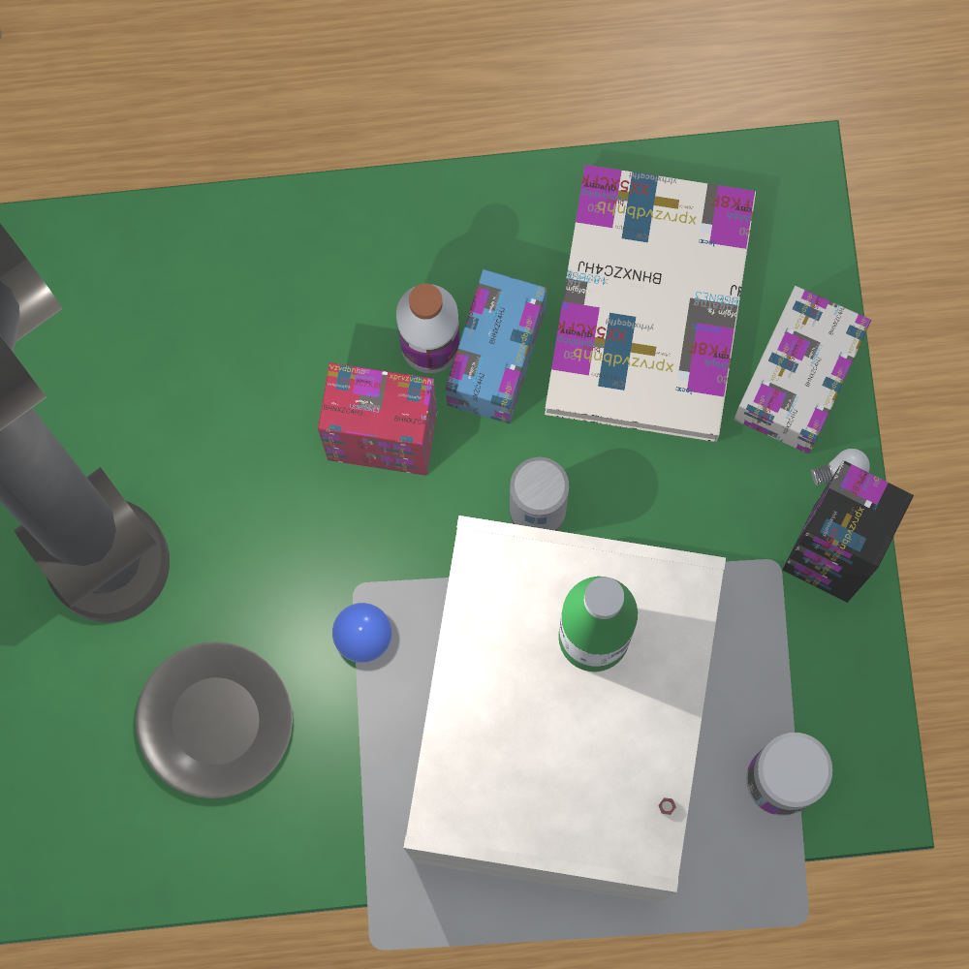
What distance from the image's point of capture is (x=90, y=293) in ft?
8.473

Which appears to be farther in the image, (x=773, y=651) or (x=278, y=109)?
(x=278, y=109)

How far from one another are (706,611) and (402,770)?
0.383 m

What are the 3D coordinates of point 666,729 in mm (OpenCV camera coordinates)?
(152, 205, 2248)

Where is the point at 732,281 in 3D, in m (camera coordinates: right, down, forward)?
(0.235, -0.193, 2.550)

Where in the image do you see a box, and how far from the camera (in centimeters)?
(802, 369), 250.1 centimeters

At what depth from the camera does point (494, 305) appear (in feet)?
8.196

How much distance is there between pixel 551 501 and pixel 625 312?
238mm

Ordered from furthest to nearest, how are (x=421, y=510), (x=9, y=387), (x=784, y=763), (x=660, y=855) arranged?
(x=421, y=510)
(x=784, y=763)
(x=660, y=855)
(x=9, y=387)

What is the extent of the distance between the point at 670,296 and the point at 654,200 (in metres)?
0.096

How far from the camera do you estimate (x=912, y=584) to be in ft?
10.847

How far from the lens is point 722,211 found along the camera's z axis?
2563 mm

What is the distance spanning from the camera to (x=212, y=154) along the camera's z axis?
341.5 centimetres

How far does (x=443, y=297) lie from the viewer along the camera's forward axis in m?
2.435

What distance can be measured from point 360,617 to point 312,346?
11.01 inches

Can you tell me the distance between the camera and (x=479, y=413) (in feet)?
8.363

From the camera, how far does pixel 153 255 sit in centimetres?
258.9

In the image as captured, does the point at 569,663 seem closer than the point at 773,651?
Yes
